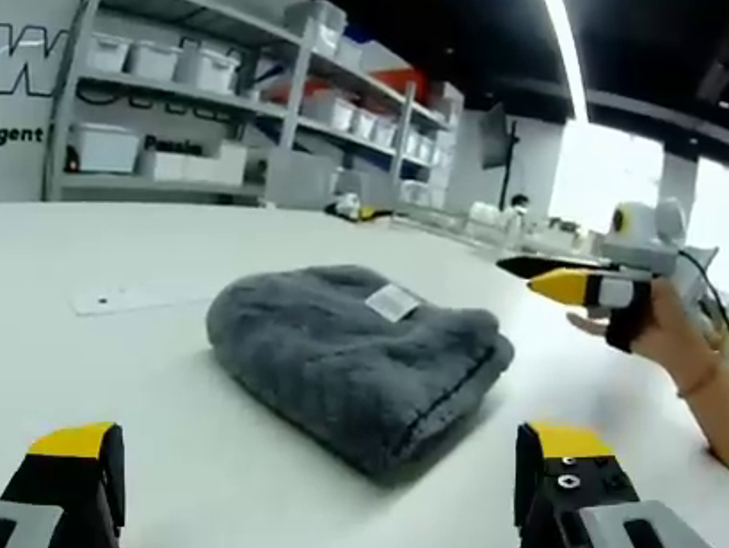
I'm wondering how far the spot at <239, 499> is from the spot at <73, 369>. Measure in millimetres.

147 mm

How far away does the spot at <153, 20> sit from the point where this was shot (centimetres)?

185.5 cm

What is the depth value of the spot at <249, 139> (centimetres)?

286.0 cm

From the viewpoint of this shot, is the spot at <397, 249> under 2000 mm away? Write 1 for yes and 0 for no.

1

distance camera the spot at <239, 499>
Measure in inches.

5.7 in

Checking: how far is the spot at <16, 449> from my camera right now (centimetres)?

11.0 cm

